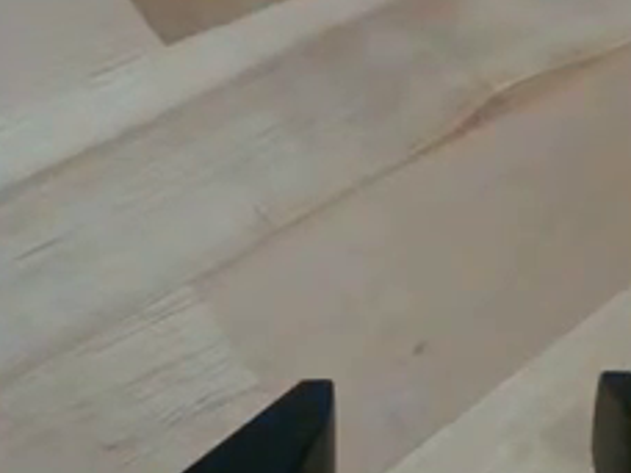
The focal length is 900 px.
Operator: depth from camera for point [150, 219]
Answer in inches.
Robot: about 6.3 inches
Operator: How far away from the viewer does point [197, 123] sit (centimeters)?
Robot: about 17.2 centimeters
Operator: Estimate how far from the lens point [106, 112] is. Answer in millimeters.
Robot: about 167 millimeters
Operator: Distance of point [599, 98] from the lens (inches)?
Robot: about 8.1 inches
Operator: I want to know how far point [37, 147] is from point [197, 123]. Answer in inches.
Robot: about 1.2 inches
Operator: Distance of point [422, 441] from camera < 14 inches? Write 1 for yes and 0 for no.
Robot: 1
